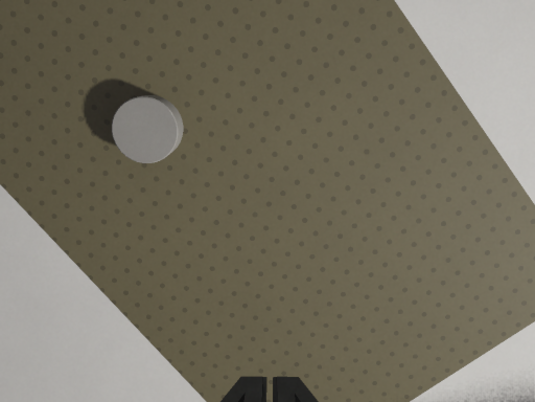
Input: what depth is the cylinder at
Answer in cm. Leave out the unit.
Output: 35.2
Input: Is it a move to the right to line the TCP up with the spot at pixel [35, 319]? Write 1 for yes and 0 for no.
Output: 0
Input: teleop check: sideways distance from claw to the cylinder in cm?
Output: 8.9 left
Input: How far above or below the gripper's pointing line is the cylinder in the wrist camera image in cm?
Output: 1.0 up
Input: I'm the arm. In my wrist camera, how far is the spot at pixel [195, 130] above or below where I'm pointing in cm?
Output: 0.7 up
